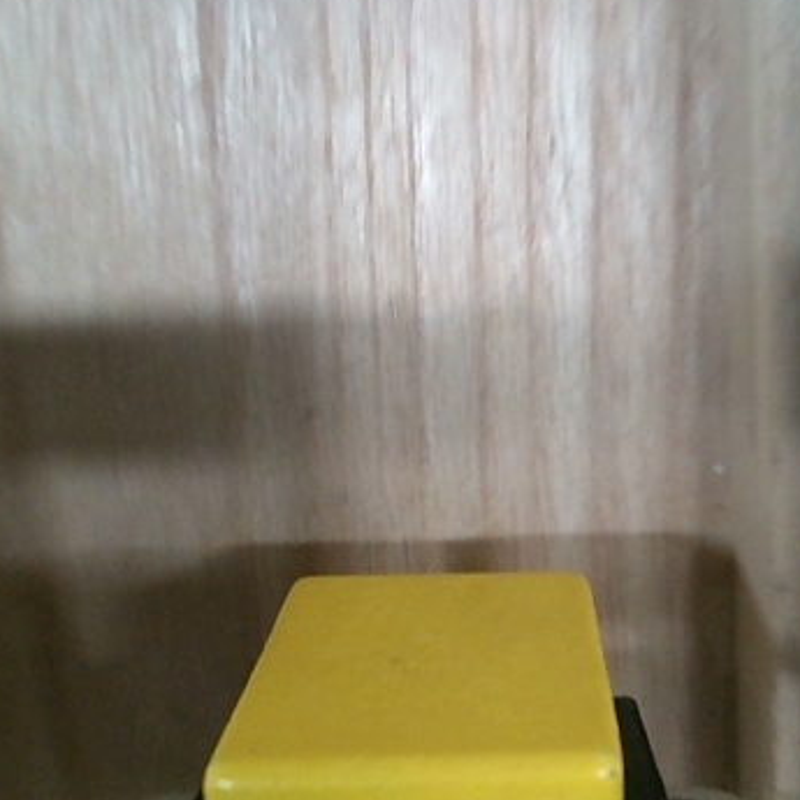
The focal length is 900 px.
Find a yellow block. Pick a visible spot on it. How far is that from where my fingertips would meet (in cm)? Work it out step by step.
Where the fingertips would meet: pixel (445, 740), depth ≈ 16.4 cm
Yellow block: pixel (413, 780), depth ≈ 10.9 cm
Ahead = object depth − fingertip depth = 10.9 − 16.4 = -5.5 cm
Right of the fingertips ≈ 0.0 cm
Down from the fingertips ≈ -1.5 cm
Total distance = √(ahead² + right² + down²) = √((-5.5)² + 0.0² + (-1.5)²) = 5.7 cm
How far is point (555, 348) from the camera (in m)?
0.16
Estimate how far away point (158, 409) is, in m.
0.17
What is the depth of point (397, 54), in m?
0.15
